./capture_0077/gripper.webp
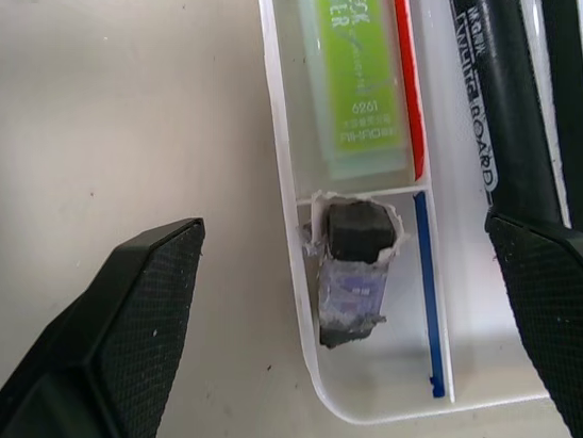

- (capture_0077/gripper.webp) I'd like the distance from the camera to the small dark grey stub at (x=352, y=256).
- 102 mm
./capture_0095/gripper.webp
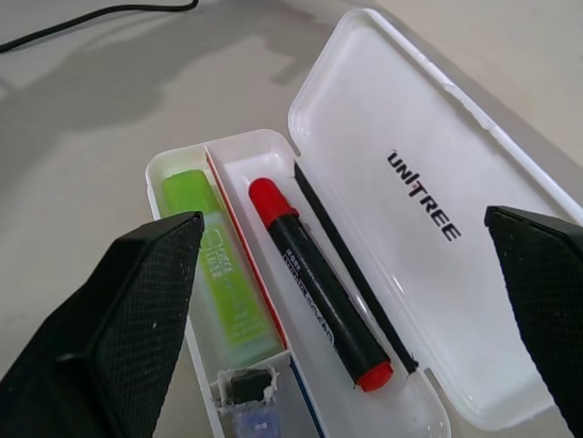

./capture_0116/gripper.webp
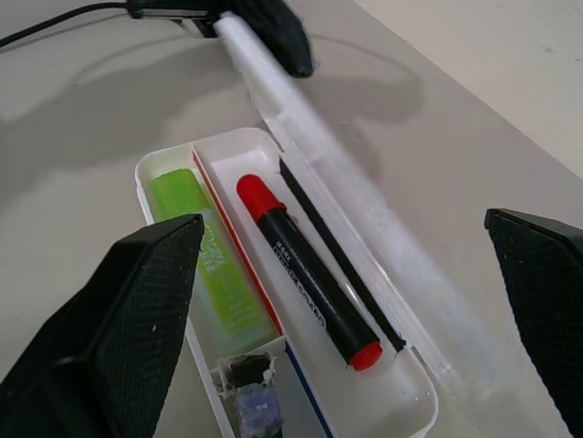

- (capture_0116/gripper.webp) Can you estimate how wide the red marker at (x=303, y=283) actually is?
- 17 mm
